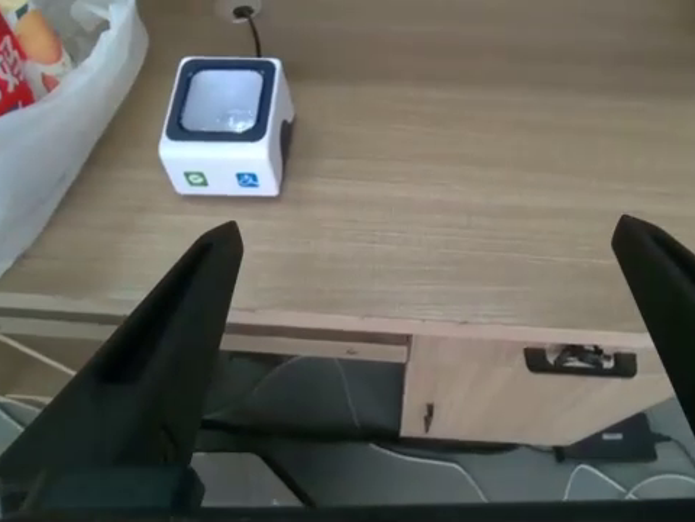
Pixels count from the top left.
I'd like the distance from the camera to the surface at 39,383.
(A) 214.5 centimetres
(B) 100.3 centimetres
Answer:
B
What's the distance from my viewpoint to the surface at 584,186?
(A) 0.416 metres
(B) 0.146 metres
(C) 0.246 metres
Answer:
A
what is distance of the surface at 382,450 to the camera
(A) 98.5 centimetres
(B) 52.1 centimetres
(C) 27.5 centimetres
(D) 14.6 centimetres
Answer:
A
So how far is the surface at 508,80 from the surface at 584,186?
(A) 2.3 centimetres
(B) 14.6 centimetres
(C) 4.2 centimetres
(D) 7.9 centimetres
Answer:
B
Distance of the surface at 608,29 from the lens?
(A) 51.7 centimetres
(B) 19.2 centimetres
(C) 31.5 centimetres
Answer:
A
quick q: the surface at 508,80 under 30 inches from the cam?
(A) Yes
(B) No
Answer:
A
